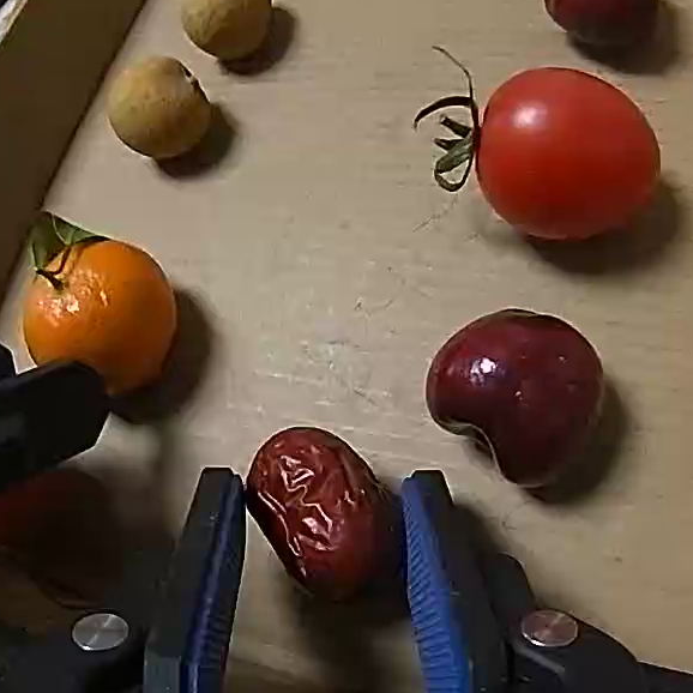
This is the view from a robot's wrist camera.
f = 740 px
How wide is the wrinkled red date, for grasping purposes in cm?
Answer: 2.1 cm.
What would the wrinkled red date measure tip to tip in cm?
Answer: 3.2 cm.
Please report the distance between the lens and the wrinkled red date. Use cm.
Answer: 11.2 cm.
